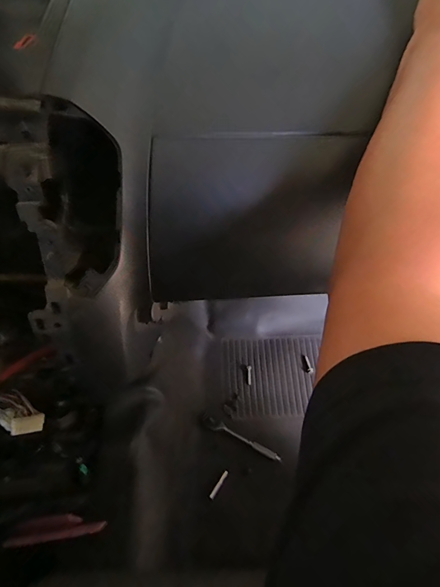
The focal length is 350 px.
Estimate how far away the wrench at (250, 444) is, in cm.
84.1
